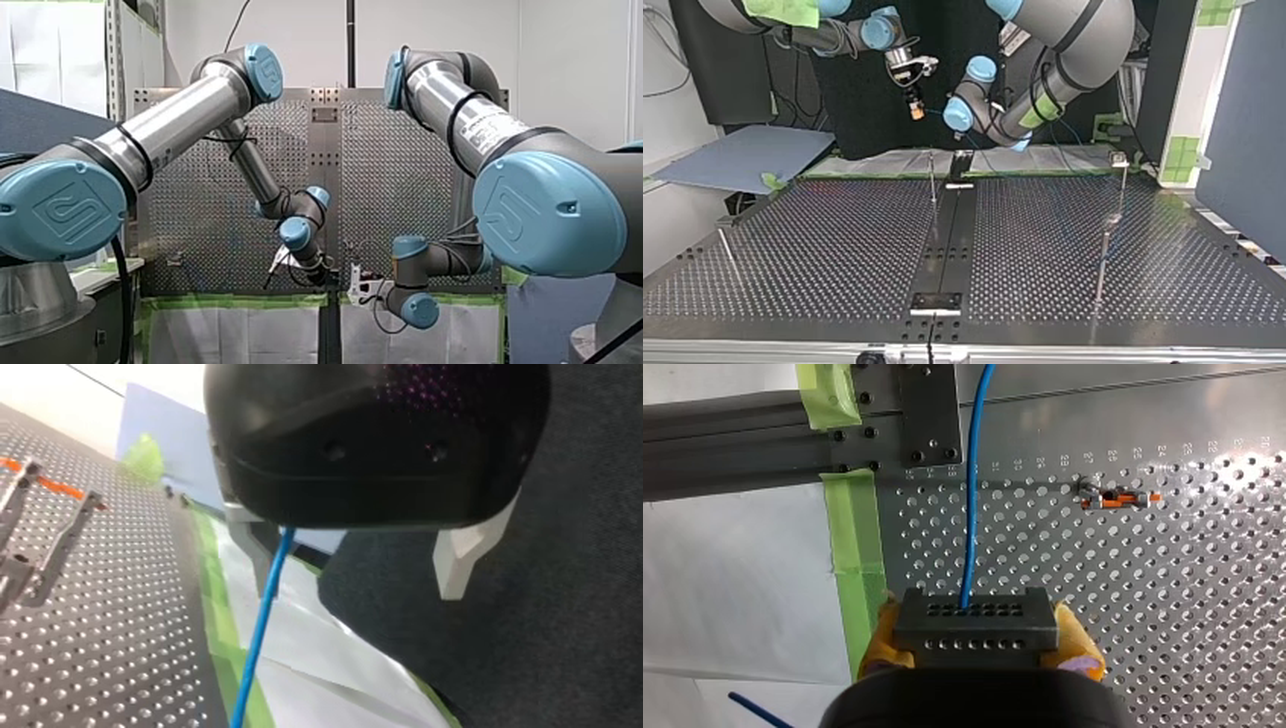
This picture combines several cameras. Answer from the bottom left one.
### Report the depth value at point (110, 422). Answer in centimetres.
91.0

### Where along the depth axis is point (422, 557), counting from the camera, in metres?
0.818

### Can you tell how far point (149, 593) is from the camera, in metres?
0.487

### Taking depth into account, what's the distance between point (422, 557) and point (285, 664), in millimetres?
377

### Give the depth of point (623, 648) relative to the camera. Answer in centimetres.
51.0

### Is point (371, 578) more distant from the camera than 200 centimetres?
No.

